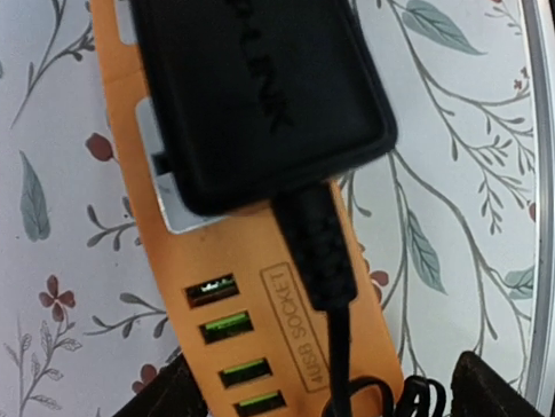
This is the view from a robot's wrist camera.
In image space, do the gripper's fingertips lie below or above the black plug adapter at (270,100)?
The gripper's fingertips appear below the black plug adapter at (270,100) in the picture.
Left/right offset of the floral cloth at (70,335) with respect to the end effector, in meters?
0.088 m left, more or less.
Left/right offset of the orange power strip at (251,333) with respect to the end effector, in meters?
0.018 m left, more or less.
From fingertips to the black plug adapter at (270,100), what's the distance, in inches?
Close to 3.1 in.
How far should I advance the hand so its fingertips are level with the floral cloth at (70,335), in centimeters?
About 1.0 cm.
